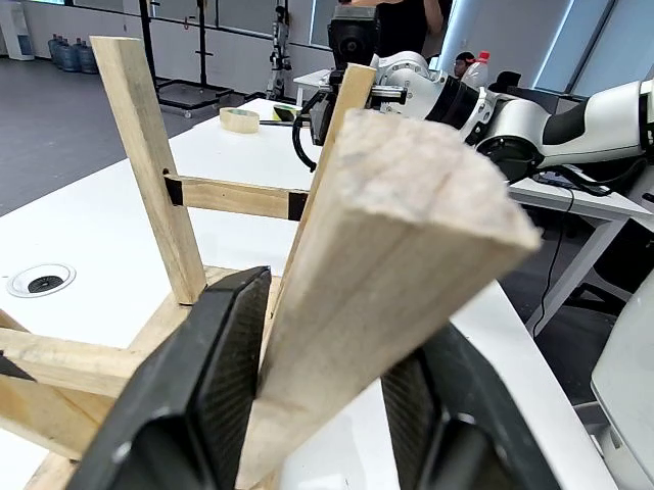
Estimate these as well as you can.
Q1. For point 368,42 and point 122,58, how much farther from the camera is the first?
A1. roughly 9.9 cm

